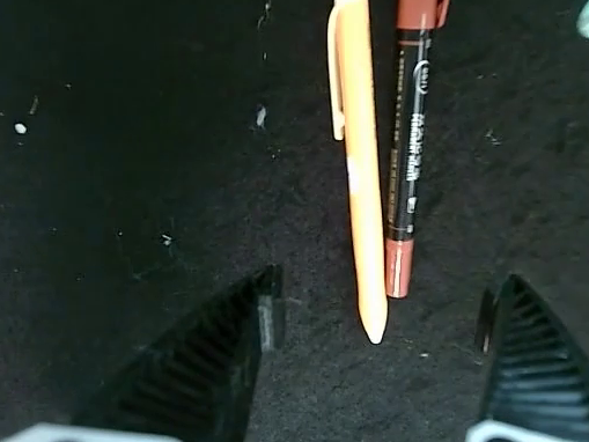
(1) Checking: how far is the spot at pixel (367, 196) from my camera right now?
Solution: Roughly 0.200 m
(2) If I drew a straight line from the spot at pixel (178, 190) to the orange pen at (360, 162), how long would it be?
Solution: Roughly 0.072 m
(3) Tell me the distance from the camera to the orange pen at (360, 162).
Solution: Roughly 0.196 m
